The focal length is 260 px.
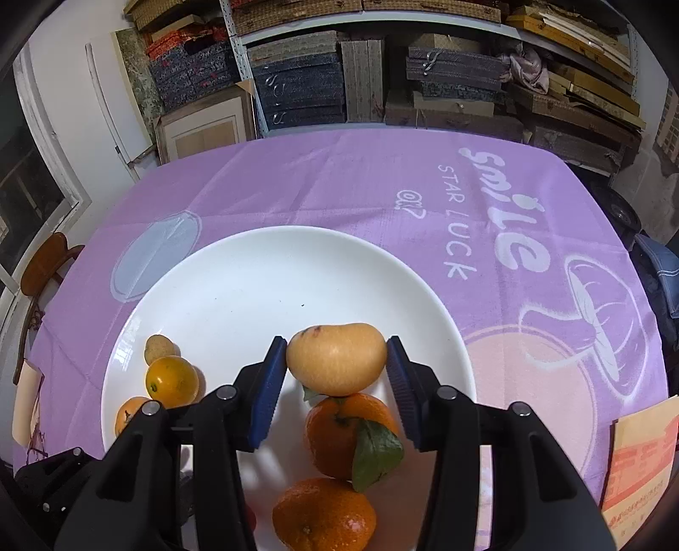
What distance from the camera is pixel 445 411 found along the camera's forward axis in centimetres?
6.5

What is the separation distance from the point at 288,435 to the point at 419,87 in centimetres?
114.2

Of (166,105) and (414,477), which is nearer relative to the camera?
(414,477)

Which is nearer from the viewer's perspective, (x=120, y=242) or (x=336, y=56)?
(x=120, y=242)

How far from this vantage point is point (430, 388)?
0.077 metres

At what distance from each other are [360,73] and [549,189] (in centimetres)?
93.8

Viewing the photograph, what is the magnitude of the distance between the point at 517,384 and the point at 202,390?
218 millimetres

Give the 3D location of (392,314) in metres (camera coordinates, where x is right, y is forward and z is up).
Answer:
(0.035, 0.159, -0.022)

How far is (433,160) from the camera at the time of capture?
313 mm

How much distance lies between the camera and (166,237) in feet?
0.967

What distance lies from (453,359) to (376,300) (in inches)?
2.52

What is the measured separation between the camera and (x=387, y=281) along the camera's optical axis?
0.164 metres

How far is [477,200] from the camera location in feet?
0.816

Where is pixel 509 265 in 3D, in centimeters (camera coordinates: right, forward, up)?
(15.3, 19.3, 1.2)

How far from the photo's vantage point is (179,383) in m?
0.132

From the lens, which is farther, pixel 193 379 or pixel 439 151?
pixel 439 151

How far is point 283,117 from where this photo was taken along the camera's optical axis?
40.42 inches

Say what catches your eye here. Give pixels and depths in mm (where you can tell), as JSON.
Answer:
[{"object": "pale yellow fruit", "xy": [336, 358], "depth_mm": 106}, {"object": "purple tablecloth", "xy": [382, 178], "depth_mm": 294}, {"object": "orange envelope", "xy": [637, 466]}, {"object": "white plate", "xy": [263, 280], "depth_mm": 199}, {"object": "wooden chair", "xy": [47, 271]}, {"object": "leafed orange", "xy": [348, 432], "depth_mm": 95}]
